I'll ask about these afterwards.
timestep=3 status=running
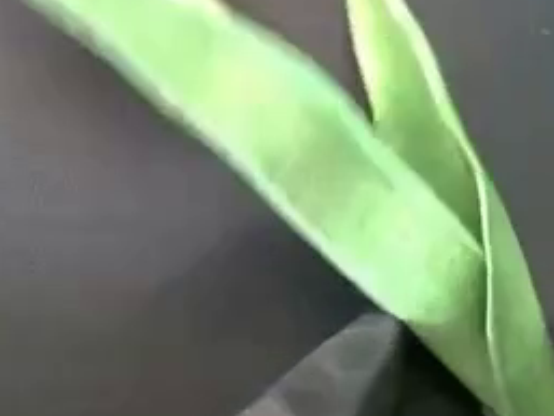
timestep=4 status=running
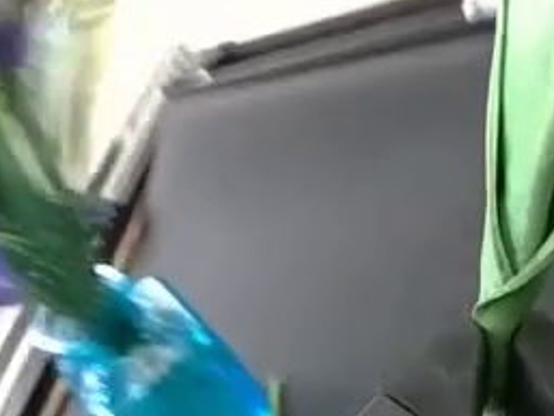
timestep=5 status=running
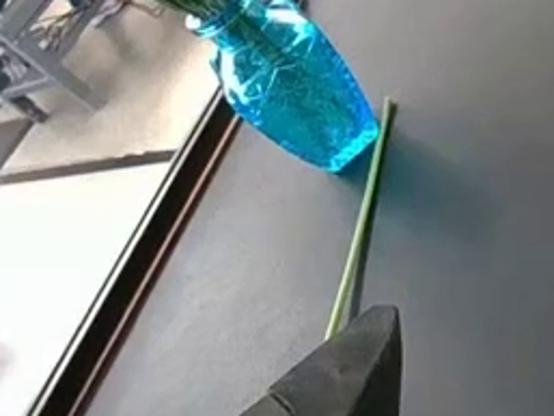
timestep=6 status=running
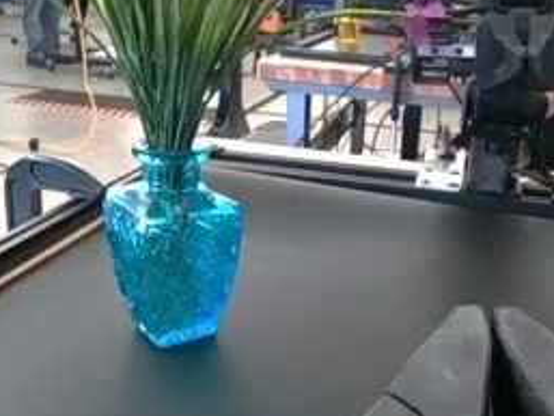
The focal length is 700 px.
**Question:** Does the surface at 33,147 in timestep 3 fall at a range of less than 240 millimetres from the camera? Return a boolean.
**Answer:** true

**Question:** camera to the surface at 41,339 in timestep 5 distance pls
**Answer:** The surface at 41,339 in timestep 5 is at a depth of 2690 millimetres.

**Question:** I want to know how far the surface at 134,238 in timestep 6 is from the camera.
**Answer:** In camera coordinates, the surface at 134,238 in timestep 6 has a depth of 445 millimetres.

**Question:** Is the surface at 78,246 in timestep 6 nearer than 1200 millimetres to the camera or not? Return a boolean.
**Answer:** true

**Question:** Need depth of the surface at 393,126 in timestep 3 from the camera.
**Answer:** The picture puts the surface at 393,126 in timestep 3 at a depth of 102 millimetres.

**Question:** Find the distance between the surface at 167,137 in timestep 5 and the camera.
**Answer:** The camera sees the surface at 167,137 in timestep 5 at a depth of 3020 millimetres.

